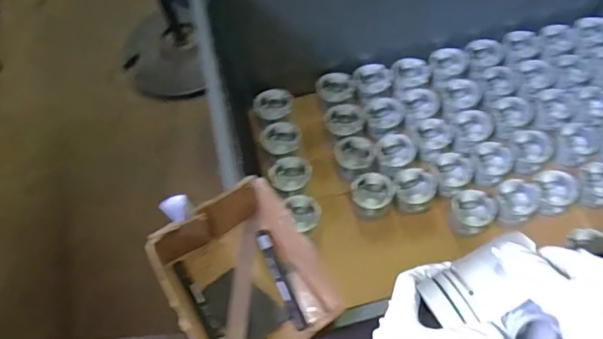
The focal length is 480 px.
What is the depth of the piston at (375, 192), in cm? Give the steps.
Endpoints: (372, 172), (372, 217)
Real size ≈ 10.8 cm
Apparent size = 217 − 172 = 45 px
Depth = focal length × real size / apparent size = 480 × 10.8 / 45 = 115.2 cm
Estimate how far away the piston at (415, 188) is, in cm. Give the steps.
Endpoints: (415, 167), (415, 213)
Real size ≈ 10.9 cm
Apparent size = 213 − 167 = 46 px
Depth = focal length × real size / apparent size = 480 × 10.9 / 46 = 113.7 cm
